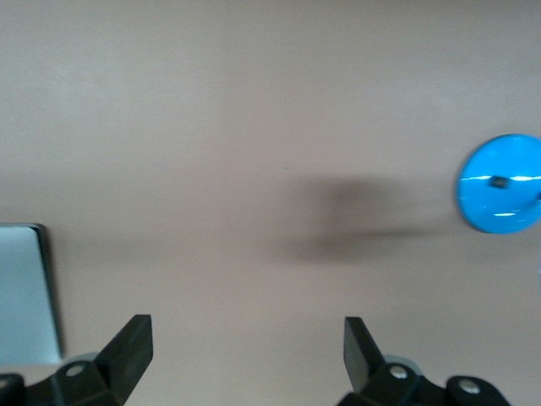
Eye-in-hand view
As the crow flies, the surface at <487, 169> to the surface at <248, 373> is 457 mm.
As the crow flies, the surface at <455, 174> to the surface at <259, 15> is 333 mm.
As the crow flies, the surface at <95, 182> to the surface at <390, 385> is 434 mm.
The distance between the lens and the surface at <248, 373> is 505 mm.
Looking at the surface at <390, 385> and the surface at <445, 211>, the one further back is the surface at <445, 211>.
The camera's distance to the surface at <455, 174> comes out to 451 mm.
